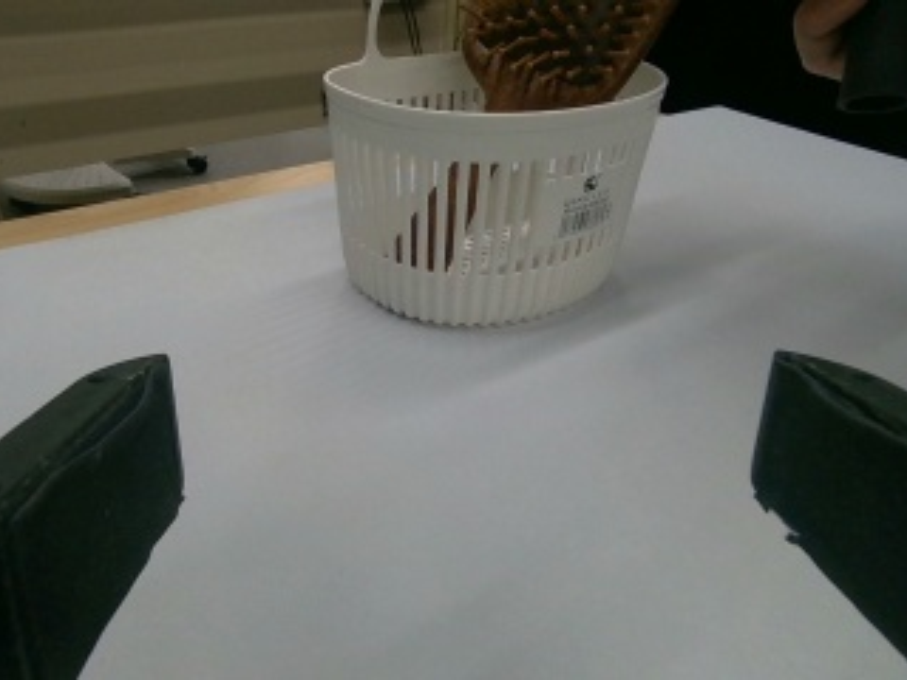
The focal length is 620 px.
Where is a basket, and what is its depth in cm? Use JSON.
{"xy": [486, 196], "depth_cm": 24.8}
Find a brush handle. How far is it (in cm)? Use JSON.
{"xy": [877, 69], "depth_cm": 22.6}
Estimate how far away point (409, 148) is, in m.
0.243
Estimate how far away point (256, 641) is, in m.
0.167
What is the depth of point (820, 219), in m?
0.395
